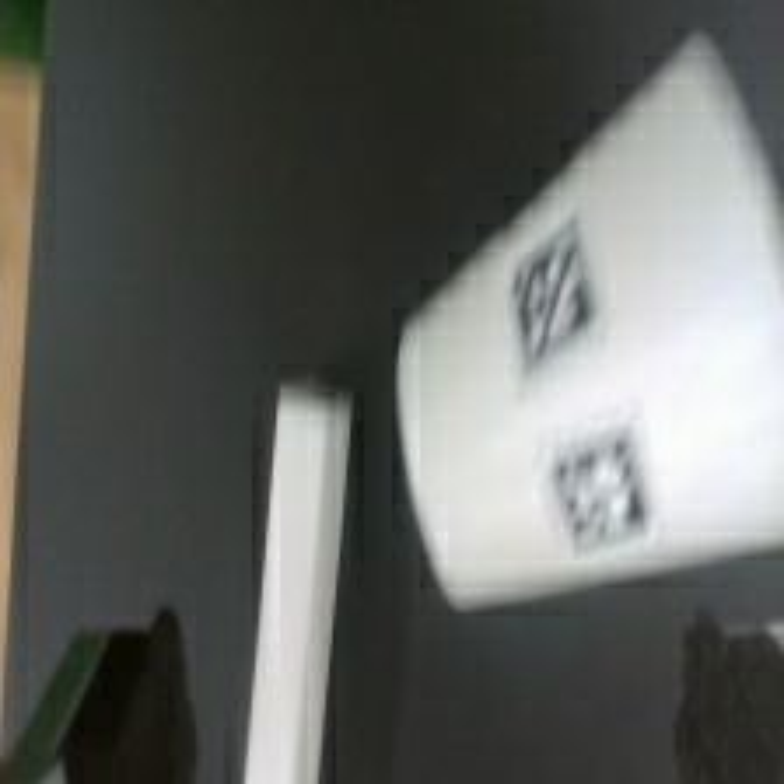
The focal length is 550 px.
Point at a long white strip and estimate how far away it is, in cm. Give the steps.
Pixel: (313, 435)
Opposite edges: (262, 583), (335, 590)
Span in pixels = √((335 - 262)² + (590 - 583)²) = 73 px
Actual span ≈ 3.1 cm
Distance = focal length × actual span / span in pixels = 550 × 3.1 / 73 = 23.4 cm
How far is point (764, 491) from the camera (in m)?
0.137
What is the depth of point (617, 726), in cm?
21.7
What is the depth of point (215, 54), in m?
0.251
